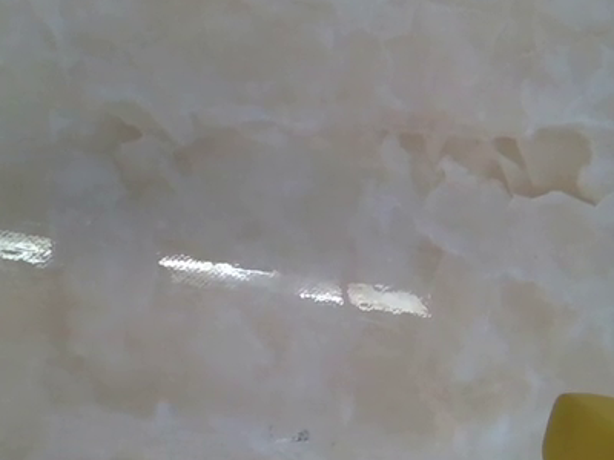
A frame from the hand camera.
(1) i need the depth for pixel (105, 172)
(in cm)
Solution: I'd estimate 17.5 centimeters.
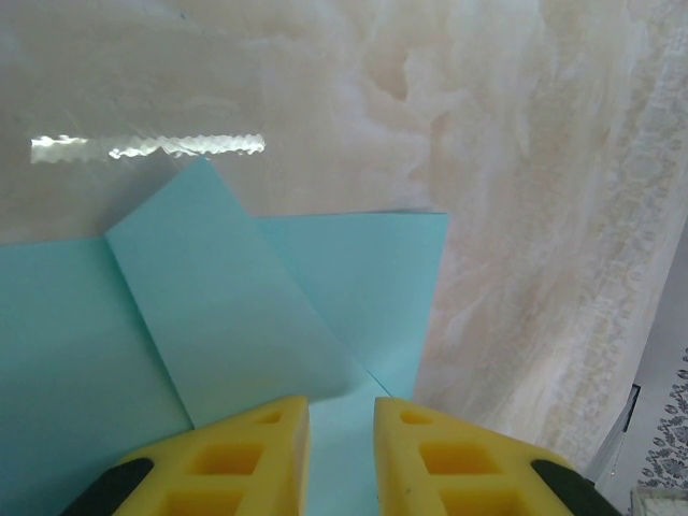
(2) i need the depth for pixel (311, 72)
(in cm)
Solution: I'd estimate 7.1 centimeters.
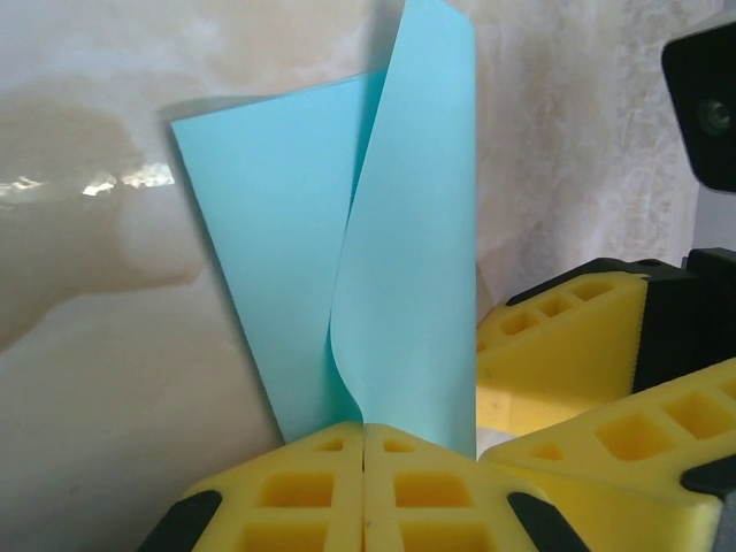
(3) i need the depth for pixel (639, 449)
(in cm)
Solution: I'd estimate 7.6 centimeters.
